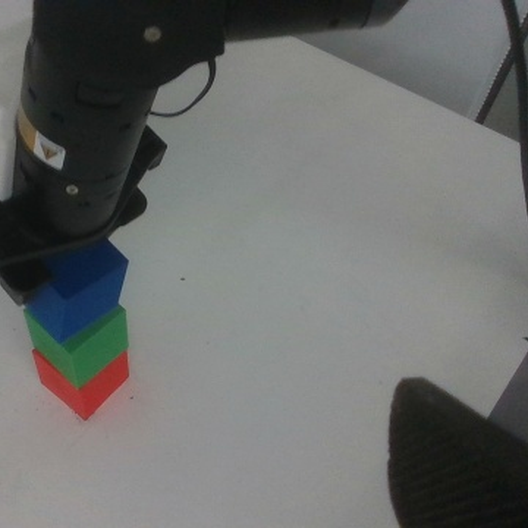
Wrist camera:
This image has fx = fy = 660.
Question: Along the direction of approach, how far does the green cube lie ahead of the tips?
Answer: about 292 millimeters

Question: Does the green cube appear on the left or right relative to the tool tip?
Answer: left

